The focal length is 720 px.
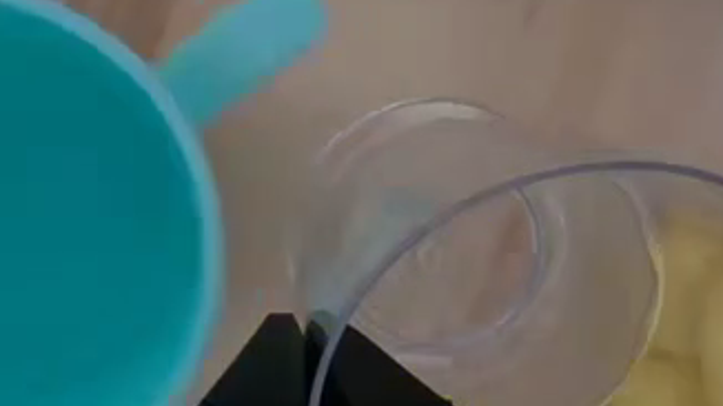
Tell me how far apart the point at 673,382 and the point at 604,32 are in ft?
0.34

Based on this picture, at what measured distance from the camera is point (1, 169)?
182 millimetres

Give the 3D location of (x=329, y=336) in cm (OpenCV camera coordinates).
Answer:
(-0.5, 1.8, 9.5)

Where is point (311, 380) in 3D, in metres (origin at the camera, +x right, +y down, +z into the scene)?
(-0.006, 0.021, 0.085)

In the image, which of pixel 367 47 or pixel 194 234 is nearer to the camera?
pixel 194 234

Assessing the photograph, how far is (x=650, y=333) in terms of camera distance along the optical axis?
21.8cm

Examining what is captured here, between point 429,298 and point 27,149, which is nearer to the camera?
point 27,149

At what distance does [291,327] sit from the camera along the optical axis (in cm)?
9.9

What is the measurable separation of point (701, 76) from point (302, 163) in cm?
12.7

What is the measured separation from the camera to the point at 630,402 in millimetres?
221

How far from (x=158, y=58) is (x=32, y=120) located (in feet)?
0.13

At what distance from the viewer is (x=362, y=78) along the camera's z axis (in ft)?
0.70

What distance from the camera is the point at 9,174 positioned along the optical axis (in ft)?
0.60

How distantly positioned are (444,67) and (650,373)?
0.11m

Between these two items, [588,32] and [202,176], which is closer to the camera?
[202,176]

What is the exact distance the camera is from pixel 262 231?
20.8 centimetres

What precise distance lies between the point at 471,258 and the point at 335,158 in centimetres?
4.8

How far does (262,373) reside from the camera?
0.267 feet

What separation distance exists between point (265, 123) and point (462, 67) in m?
0.06

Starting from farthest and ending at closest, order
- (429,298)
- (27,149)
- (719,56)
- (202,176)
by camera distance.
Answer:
(719,56) → (429,298) → (27,149) → (202,176)

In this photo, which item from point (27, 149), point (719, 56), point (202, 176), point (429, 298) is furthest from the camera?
point (719, 56)

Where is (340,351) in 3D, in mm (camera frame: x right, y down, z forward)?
(-3, 18, 89)

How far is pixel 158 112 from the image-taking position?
11.4 cm
